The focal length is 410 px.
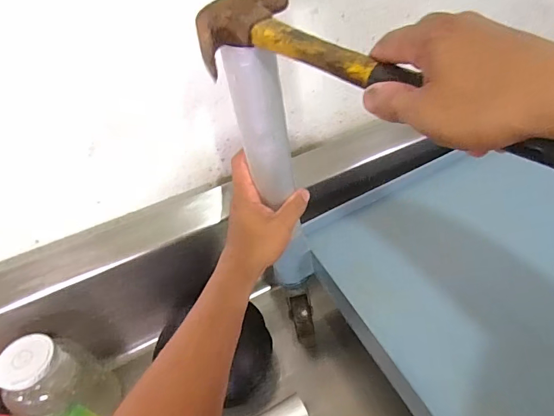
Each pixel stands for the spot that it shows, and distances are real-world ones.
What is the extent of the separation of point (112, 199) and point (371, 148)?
40.3cm

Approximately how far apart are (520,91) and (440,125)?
0.151 feet

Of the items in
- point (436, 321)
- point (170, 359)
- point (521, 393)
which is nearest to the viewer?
point (170, 359)

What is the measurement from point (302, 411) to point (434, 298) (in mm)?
246

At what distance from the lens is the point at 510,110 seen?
0.200 metres

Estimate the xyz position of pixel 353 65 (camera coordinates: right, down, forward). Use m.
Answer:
(0.057, -0.104, 0.296)

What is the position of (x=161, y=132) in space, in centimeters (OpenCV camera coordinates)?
(-14.6, -10.0, 58.0)

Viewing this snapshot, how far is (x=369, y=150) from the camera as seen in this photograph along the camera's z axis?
697 millimetres

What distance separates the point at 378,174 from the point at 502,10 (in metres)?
0.439

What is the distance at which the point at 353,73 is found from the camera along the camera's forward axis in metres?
0.297

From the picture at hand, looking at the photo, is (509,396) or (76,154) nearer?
(509,396)

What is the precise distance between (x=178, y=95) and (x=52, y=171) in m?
0.185

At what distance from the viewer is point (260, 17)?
352 millimetres

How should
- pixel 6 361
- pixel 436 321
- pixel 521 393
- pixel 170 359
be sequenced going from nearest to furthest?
pixel 170 359 < pixel 521 393 < pixel 436 321 < pixel 6 361

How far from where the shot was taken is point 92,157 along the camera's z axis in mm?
576

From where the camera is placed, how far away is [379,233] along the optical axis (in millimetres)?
603

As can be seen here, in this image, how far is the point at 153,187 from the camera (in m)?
0.622

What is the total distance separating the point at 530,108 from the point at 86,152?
0.524 m

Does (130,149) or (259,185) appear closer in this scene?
(259,185)

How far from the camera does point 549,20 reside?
0.797 meters

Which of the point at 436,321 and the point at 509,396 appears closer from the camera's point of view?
the point at 509,396

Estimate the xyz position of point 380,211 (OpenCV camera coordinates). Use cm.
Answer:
(16.1, 0.5, 61.5)

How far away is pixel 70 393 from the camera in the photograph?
598 millimetres
